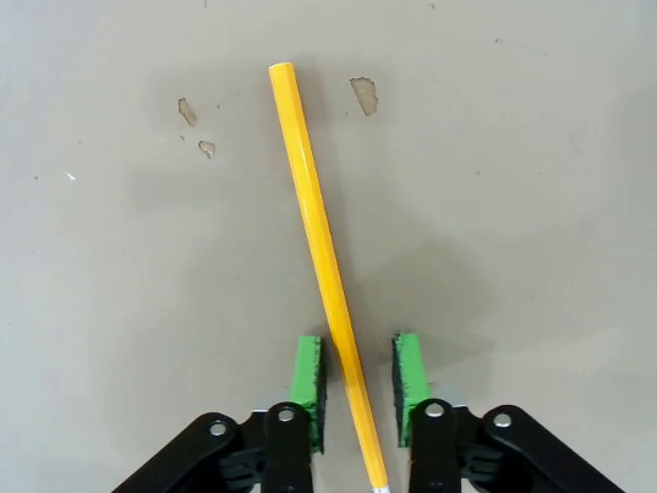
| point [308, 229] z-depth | 14 centimeters. |
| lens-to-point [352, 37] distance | 12 centimeters. |
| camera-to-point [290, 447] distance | 9 centimeters. |
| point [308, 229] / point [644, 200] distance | 12 centimeters. |
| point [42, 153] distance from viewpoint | 14 centimeters. |
